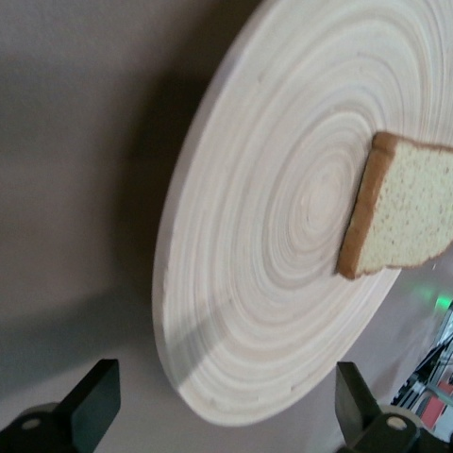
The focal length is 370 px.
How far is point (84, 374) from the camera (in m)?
0.170
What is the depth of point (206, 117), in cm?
11.3
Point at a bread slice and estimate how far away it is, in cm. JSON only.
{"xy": [417, 192], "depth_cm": 28.7}
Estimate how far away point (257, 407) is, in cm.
23.7
